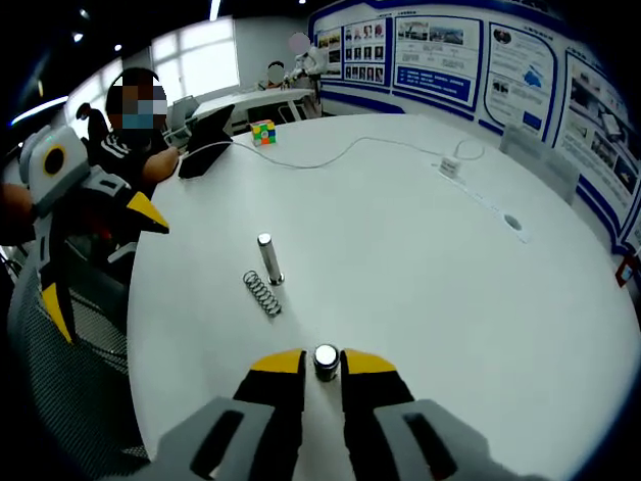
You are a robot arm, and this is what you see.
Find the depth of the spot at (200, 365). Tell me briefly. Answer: It's roughly 5.6 inches from the lens.
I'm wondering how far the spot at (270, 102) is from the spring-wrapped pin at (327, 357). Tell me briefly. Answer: Somewhere around 82.2 inches.
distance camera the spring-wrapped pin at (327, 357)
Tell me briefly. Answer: The spring-wrapped pin at (327, 357) sits about 4.1 inches away.
